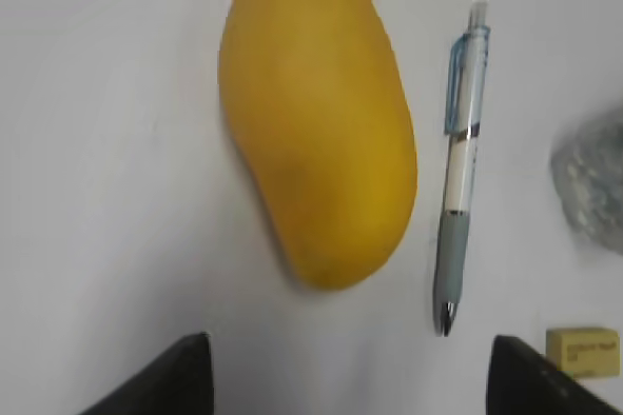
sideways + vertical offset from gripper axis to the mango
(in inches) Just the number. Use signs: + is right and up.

(-0.3, +1.6)

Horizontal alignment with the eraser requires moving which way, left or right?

right

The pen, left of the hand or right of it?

right

